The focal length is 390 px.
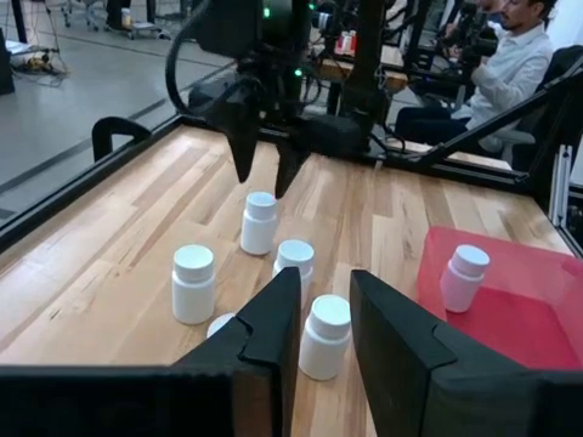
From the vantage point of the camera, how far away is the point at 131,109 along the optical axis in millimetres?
3140

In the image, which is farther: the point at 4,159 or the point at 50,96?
the point at 50,96

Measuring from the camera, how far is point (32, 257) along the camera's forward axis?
0.429 m

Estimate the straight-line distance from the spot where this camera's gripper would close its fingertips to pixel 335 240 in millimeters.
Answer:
436

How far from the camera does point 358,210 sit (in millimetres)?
622

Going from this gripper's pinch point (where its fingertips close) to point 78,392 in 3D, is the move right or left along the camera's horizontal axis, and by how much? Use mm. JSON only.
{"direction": "left", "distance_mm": 30}

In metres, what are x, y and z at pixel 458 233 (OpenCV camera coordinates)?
(0.203, 0.019, 0.475)

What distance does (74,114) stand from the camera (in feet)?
9.529

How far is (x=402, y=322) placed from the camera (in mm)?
75

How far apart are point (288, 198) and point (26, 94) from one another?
3.389m

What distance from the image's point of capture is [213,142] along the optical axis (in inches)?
30.17

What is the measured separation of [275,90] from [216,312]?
226mm

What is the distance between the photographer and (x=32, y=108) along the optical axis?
2876 mm

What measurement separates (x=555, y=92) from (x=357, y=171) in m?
0.363

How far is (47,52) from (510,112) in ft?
13.466

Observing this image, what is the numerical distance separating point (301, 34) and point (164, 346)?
30.8cm

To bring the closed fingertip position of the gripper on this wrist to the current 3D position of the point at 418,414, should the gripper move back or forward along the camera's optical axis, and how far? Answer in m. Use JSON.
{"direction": "back", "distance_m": 0.042}

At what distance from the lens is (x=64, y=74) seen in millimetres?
3643

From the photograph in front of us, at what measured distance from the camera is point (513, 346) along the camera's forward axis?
41.5cm

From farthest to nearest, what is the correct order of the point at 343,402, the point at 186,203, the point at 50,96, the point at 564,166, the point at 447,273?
the point at 50,96 > the point at 564,166 > the point at 186,203 > the point at 447,273 > the point at 343,402

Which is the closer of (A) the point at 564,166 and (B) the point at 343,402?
(B) the point at 343,402

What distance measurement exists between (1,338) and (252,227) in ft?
0.855

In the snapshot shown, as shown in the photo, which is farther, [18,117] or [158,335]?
[18,117]

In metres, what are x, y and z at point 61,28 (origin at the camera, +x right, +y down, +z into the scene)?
(-2.971, -2.452, 5.063)

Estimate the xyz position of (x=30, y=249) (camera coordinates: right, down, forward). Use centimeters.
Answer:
(-29.3, 3.5, 44.0)

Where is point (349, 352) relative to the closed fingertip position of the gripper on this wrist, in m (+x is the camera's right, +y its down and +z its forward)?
(0.045, 0.111, 0.272)

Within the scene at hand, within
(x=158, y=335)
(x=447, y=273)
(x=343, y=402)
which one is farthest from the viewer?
(x=447, y=273)
